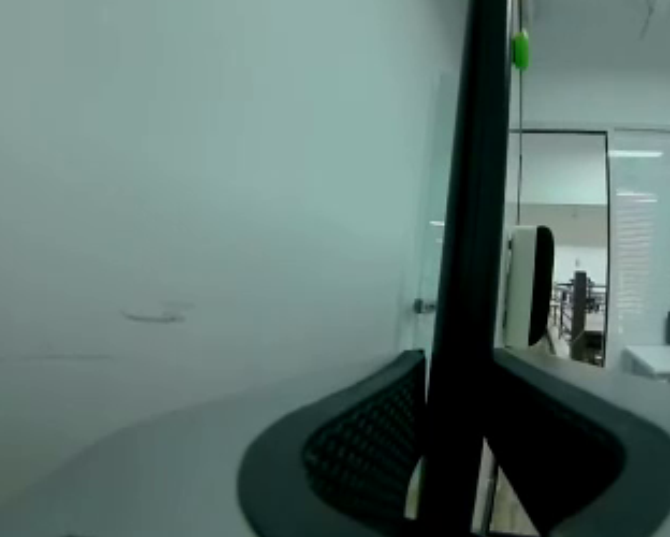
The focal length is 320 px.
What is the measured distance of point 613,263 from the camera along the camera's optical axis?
1.56 m

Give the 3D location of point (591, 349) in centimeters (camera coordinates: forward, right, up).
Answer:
(176.2, 167.4, -64.4)

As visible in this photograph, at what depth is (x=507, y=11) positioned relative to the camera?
2.96 inches

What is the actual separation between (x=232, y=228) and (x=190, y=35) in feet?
1.34

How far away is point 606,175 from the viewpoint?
1568 mm

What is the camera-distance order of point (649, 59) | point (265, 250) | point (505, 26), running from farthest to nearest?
point (649, 59)
point (265, 250)
point (505, 26)

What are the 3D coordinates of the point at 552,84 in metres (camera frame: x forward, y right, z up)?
(1.704, 1.510, 1.312)

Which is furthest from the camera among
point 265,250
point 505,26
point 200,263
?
point 265,250

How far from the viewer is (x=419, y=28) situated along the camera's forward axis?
1327mm

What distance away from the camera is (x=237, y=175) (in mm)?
726

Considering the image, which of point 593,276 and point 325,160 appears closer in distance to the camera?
point 325,160

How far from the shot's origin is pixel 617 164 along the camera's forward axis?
1.50 meters

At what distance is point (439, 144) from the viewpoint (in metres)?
1.62

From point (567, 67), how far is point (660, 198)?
119.5 cm

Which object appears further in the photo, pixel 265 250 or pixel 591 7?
pixel 591 7

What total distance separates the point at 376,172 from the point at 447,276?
116.9cm

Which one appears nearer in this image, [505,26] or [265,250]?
[505,26]

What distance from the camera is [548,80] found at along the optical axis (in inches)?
67.69

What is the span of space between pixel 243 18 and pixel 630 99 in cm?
240.6

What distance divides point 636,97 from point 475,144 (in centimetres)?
258.4

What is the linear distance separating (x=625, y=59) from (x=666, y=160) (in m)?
0.85

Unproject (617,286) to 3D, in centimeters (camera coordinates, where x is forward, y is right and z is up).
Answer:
(155.0, 173.5, -20.2)

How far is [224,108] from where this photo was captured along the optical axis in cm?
66.2
